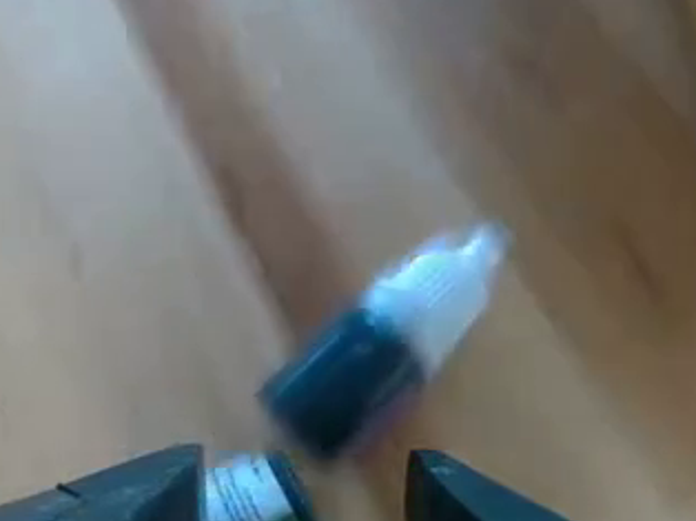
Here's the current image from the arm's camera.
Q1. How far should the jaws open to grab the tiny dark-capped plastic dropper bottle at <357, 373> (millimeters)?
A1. Something like 17 mm.

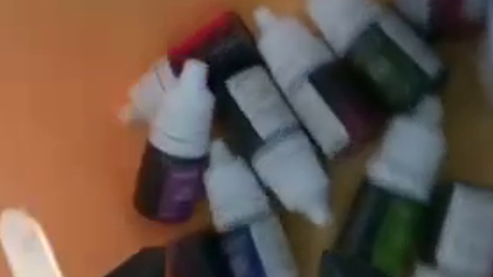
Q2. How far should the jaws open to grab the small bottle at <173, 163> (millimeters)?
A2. Something like 18 mm.

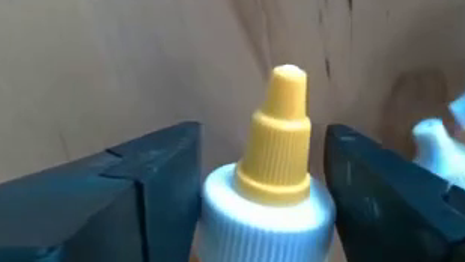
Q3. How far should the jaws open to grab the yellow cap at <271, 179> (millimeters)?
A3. Something like 11 mm.

